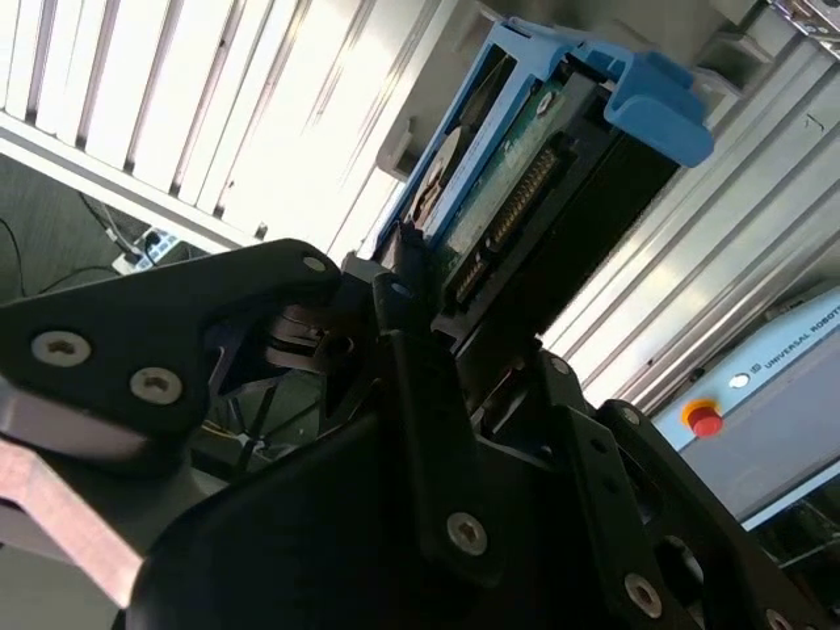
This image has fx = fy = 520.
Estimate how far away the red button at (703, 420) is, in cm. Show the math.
True span ≈ 2.9 cm
Edges: (695, 409), (714, 434)
Span in the image = √((714 - 695)² + (434 - 409)²) = 31 px
Depth = focal length × true span / span in the image = 520 × 2.9 / 31 = 48.6 cm
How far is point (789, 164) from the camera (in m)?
0.422
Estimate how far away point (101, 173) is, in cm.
43.8
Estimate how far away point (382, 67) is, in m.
0.391
